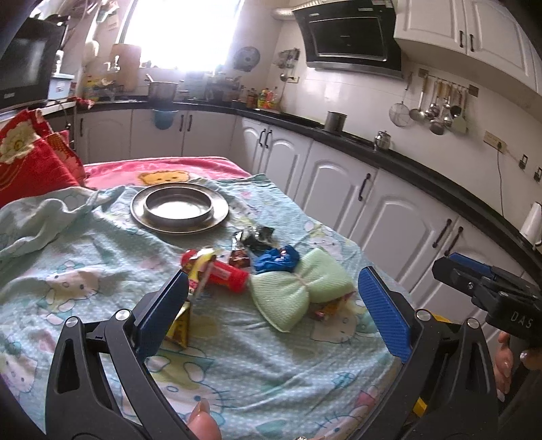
Question: I want the one farther from the camera, the spot at 242,205 or the spot at 95,238. Answer in a sentence.
Answer: The spot at 242,205 is further away.

Question: Estimate depth: the spot at 443,159. Answer in a sentence.
Answer: The depth is 90.2 centimeters.

Question: Estimate the distance between the camera and the spot at 167,308. Tell me briefly.
Answer: 7.8 centimeters or so.

